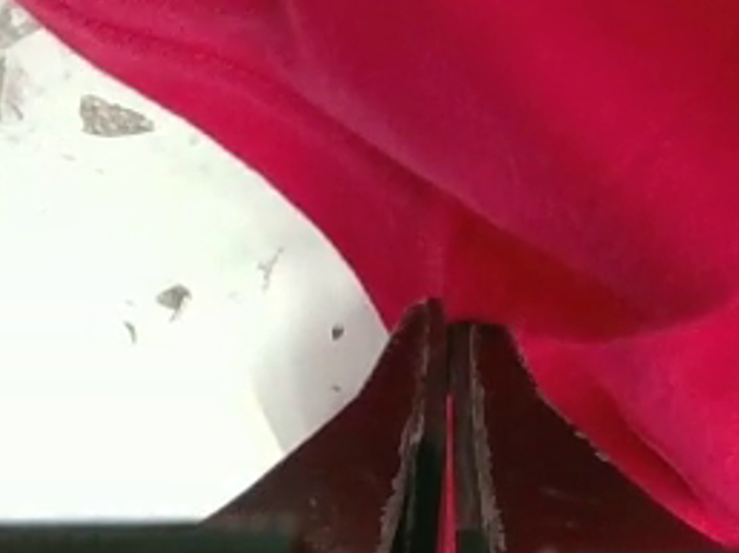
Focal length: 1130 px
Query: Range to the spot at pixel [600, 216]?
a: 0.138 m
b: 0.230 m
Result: a: 0.138 m
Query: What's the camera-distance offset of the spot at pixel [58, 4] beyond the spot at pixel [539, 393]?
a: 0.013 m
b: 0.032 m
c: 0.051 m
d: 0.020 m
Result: b: 0.032 m
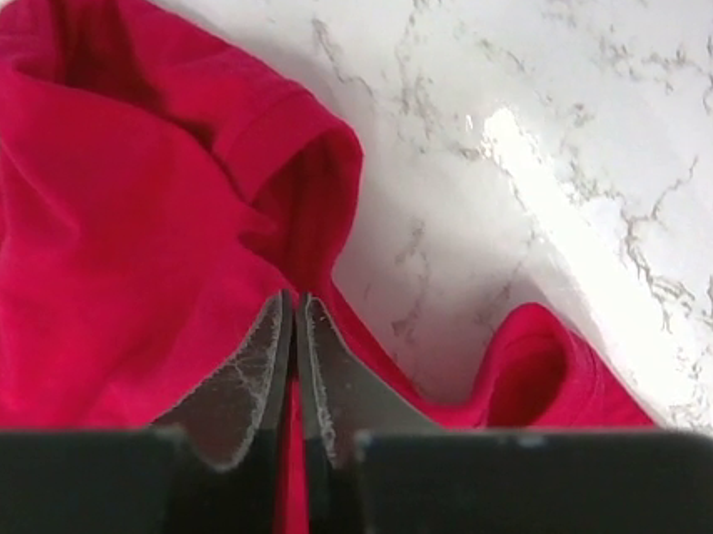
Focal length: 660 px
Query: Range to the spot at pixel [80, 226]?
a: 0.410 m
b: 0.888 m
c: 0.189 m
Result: c: 0.189 m
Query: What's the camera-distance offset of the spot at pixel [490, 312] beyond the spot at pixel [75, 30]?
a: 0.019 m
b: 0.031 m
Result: b: 0.031 m
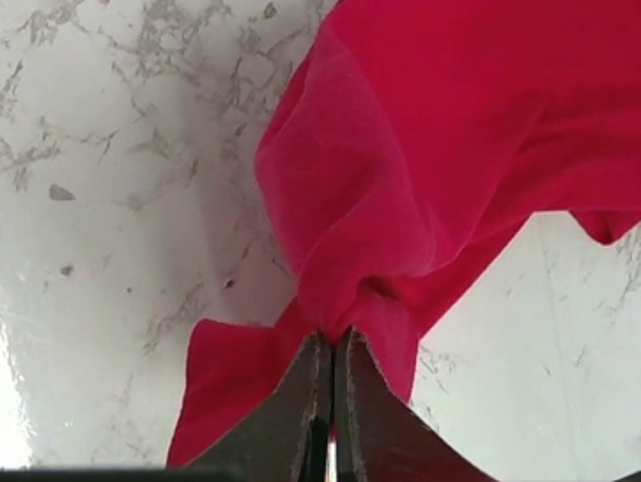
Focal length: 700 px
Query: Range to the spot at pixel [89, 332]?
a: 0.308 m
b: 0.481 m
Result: a: 0.308 m
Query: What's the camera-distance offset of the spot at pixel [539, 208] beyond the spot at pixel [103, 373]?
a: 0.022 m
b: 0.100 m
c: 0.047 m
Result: c: 0.047 m
